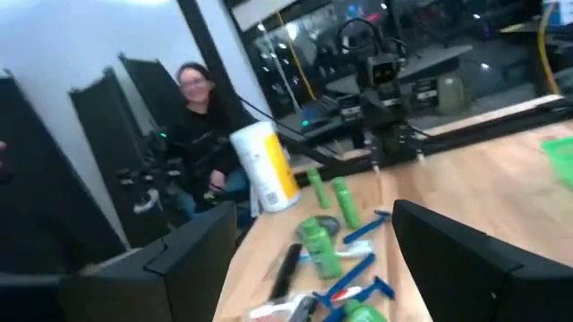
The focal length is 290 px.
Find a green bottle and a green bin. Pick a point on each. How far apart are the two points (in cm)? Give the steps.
Green bottle: pixel (317, 241), depth ≈ 42.4 cm
Green bin: pixel (558, 148), depth ≈ 44.6 cm
Gap across the image ≈ 40.1 cm
Depth gap = 44.6 − 42.4 = 2.2 cm
Total distance = √(gap across the image² + depth gap²) = √(40.1² + 2.2²) = 40.2 cm
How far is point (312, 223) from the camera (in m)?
0.425
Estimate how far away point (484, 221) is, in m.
0.429
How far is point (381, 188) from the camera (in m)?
0.643
